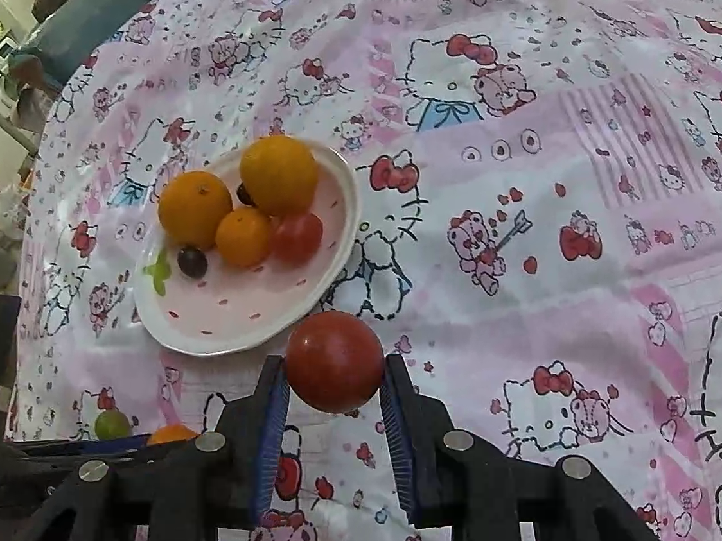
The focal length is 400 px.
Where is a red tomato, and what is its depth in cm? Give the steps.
Position in the image: (298, 236)
Opposite edges: (284, 262), (309, 213)
Size in pixels = √((309 − 284)² + (262 − 213)²) = 55 px
Actual size ≈ 3.9 cm
Distance = focal length × actual size / size in pixels = 400 × 3.9 / 55 = 28.4 cm
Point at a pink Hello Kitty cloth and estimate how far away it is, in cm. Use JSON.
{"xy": [608, 248], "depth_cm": 19.4}
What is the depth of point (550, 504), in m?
0.061
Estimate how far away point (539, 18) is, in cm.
29.4
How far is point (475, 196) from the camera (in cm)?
24.0
